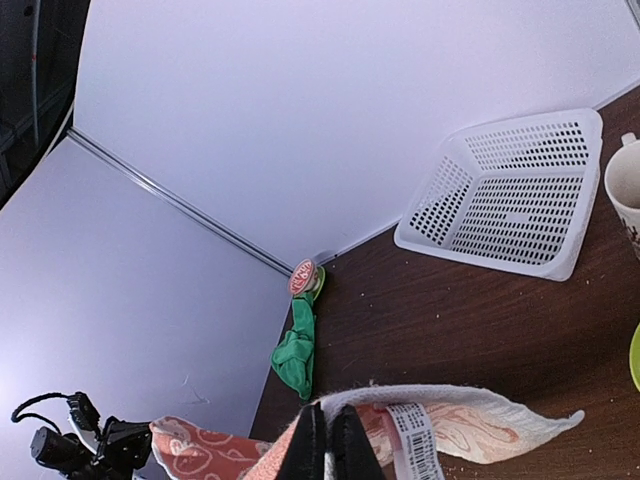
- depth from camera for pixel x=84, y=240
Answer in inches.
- About 31.3 in.
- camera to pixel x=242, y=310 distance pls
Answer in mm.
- 1027 mm, roughly.
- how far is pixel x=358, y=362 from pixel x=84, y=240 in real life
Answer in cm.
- ~80.1 cm
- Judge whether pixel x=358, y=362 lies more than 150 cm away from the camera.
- no
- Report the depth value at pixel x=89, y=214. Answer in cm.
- Somewhere near 83.2 cm.
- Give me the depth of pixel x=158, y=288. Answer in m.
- I'd say 0.889 m.
